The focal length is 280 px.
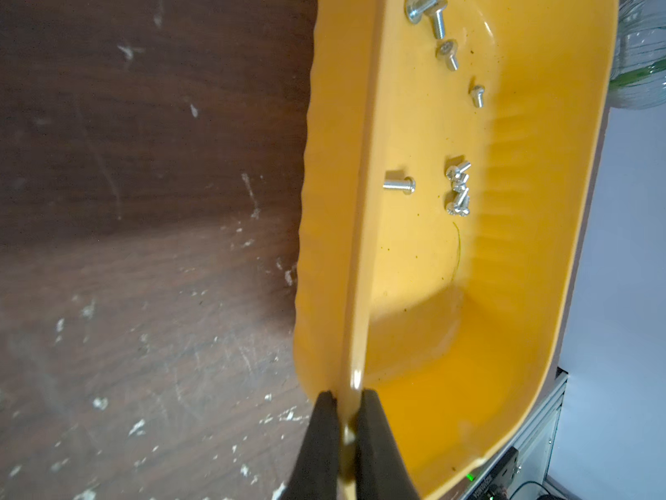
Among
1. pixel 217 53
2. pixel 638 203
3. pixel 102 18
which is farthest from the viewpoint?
pixel 638 203

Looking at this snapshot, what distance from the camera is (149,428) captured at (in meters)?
0.138

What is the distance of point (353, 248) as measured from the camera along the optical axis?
0.232ft

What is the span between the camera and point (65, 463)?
12.3 centimetres

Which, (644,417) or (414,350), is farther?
(644,417)

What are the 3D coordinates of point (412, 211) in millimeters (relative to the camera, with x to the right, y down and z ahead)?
(49, -22, 170)

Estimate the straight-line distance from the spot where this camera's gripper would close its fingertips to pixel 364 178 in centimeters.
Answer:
7.1

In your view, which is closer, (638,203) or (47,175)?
(47,175)

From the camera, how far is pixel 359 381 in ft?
0.244

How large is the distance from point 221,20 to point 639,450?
2.801 feet

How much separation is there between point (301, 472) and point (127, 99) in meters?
0.129

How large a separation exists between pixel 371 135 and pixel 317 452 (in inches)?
2.80

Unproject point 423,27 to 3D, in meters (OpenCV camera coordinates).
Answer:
(0.051, -0.117, 0.155)

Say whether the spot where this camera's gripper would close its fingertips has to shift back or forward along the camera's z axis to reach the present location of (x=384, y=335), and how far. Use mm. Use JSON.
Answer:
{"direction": "forward", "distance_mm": 74}

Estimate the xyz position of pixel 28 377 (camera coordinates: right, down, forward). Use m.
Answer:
(-0.116, 0.045, 0.110)

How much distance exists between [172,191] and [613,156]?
0.577m

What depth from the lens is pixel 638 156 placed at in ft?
1.278

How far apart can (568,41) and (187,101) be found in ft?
0.646

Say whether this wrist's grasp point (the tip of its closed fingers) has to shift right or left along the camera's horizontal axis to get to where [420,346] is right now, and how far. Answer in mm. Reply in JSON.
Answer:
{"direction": "right", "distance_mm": 55}

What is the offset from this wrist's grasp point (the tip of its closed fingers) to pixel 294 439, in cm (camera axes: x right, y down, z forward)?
(-2.8, 6.9, 9.4)

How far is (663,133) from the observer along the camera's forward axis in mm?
365

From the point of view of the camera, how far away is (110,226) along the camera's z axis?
0.370ft

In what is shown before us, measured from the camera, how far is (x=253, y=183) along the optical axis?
0.139 meters

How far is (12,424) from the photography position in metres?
0.111

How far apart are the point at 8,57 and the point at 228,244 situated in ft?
0.290

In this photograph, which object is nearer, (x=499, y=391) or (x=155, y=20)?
(x=155, y=20)

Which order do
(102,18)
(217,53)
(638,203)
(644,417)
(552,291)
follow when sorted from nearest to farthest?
(102,18), (217,53), (552,291), (638,203), (644,417)
